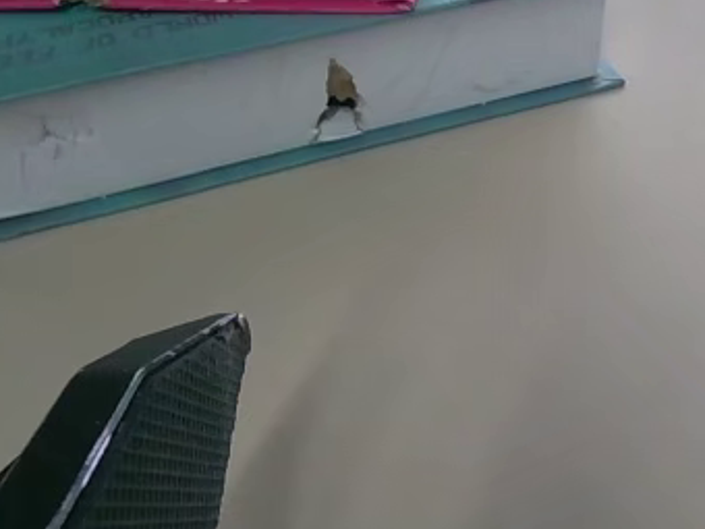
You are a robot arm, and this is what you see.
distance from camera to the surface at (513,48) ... 20.2 centimeters
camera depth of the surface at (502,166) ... 20.2 centimeters
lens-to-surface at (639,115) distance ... 21.3 centimeters
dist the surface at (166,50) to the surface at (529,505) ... 12.1 centimeters
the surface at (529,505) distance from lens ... 12.9 centimeters
